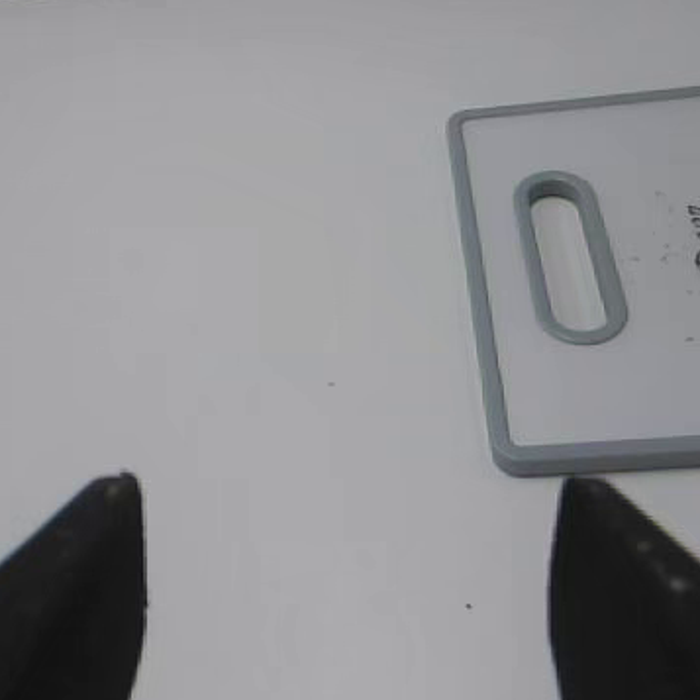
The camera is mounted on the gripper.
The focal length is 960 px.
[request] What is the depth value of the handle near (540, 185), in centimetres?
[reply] 49.1
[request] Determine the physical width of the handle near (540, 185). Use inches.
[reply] 1.7
